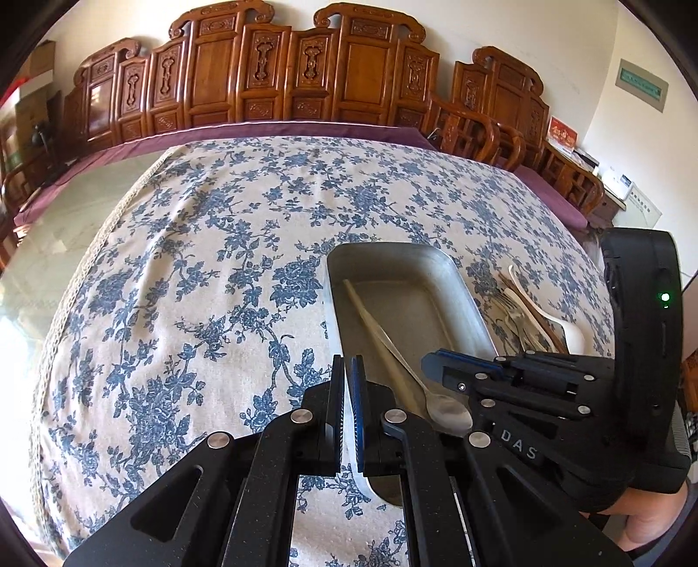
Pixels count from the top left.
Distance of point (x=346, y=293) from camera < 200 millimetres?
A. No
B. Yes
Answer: A. No
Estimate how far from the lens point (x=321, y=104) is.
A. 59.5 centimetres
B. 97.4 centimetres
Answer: B. 97.4 centimetres
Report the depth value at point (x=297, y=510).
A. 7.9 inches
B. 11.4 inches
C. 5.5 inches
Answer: C. 5.5 inches
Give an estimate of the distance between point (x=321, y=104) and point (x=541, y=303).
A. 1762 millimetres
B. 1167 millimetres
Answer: B. 1167 millimetres
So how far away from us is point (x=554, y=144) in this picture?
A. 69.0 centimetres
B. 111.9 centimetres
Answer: B. 111.9 centimetres
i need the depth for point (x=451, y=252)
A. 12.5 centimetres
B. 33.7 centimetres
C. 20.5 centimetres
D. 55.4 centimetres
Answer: B. 33.7 centimetres
